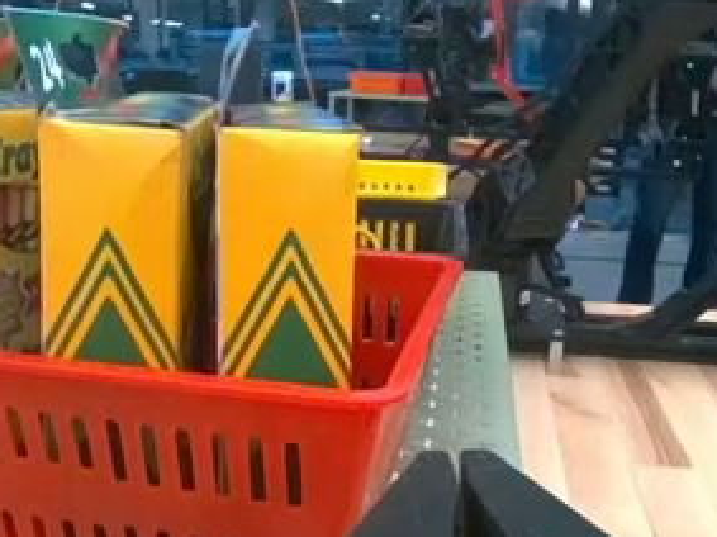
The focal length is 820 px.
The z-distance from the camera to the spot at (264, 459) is 153 mm.
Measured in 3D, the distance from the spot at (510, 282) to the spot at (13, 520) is 602 mm.
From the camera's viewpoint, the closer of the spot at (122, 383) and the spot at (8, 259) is the spot at (122, 383).
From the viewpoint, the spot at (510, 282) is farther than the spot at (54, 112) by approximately 577 mm.
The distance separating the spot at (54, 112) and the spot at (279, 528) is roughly 91 mm.
